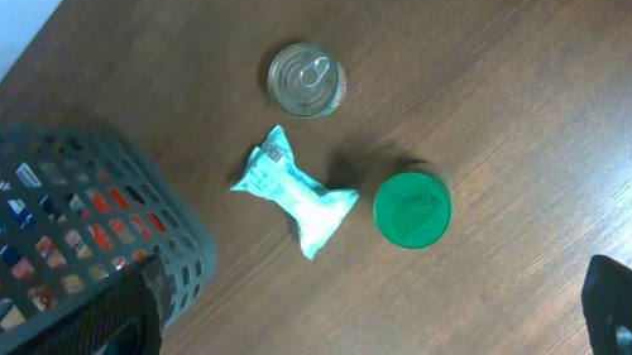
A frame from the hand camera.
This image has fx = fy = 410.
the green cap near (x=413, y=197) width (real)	6.5 cm
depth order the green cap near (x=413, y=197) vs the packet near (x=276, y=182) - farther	the packet
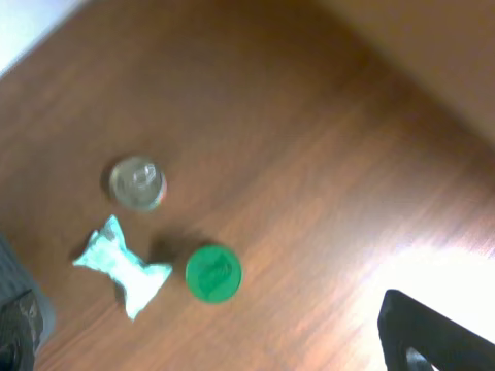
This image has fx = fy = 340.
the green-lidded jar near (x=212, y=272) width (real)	6.5 cm
